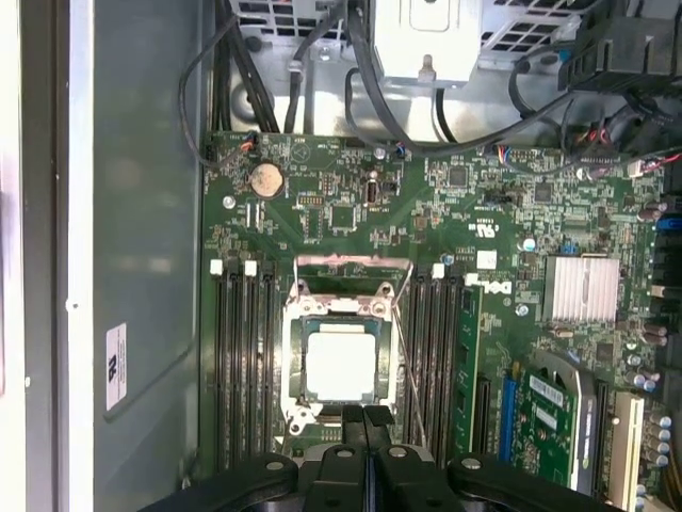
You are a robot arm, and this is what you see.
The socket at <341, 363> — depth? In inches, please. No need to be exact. 11in.
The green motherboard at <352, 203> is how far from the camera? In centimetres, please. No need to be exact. 27cm.
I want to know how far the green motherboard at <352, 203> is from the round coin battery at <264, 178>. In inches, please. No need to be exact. 2in.
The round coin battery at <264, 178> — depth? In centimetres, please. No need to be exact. 26cm.
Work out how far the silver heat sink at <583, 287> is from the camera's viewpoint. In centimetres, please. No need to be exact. 28cm.
